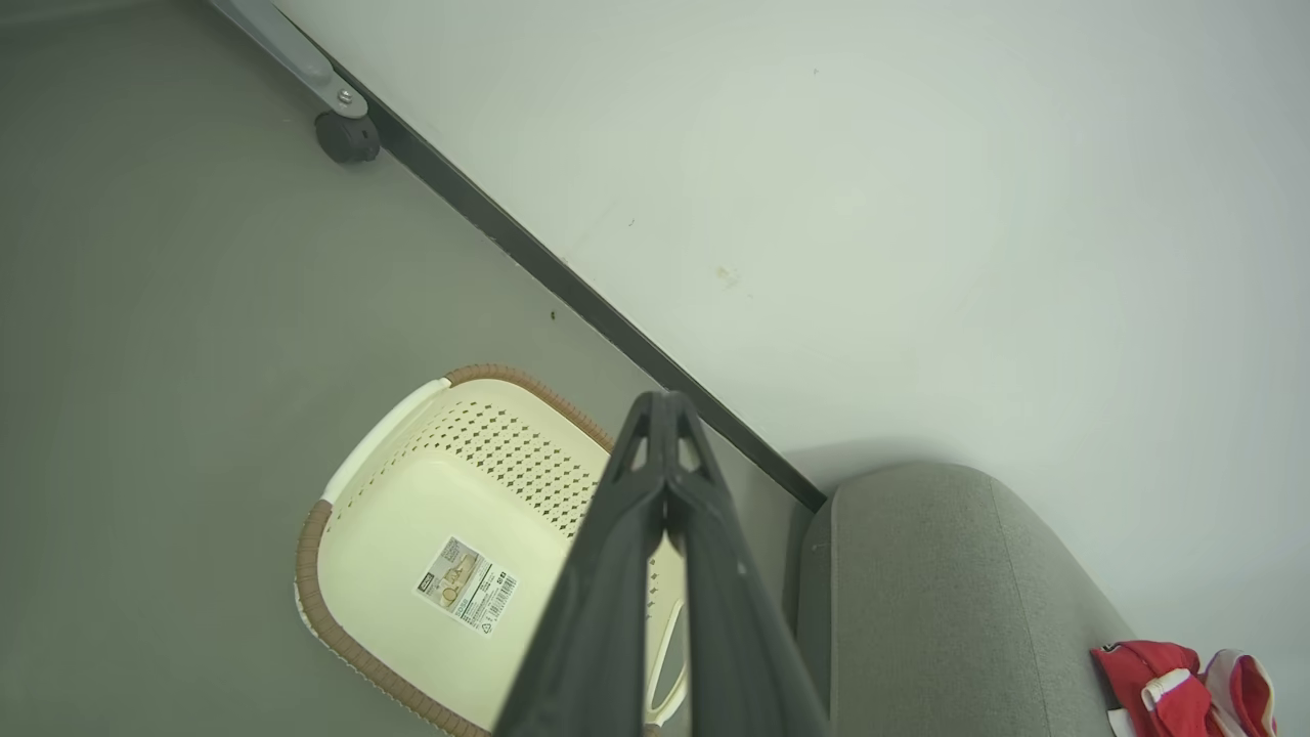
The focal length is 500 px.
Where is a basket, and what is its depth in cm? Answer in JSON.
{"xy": [447, 513], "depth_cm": 47.7}
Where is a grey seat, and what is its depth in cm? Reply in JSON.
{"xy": [957, 615], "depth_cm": 54.0}
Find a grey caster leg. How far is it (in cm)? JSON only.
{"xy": [343, 126], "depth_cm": 51.3}
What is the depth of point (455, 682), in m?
0.424
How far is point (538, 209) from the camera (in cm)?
61.2
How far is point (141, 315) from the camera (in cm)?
37.0
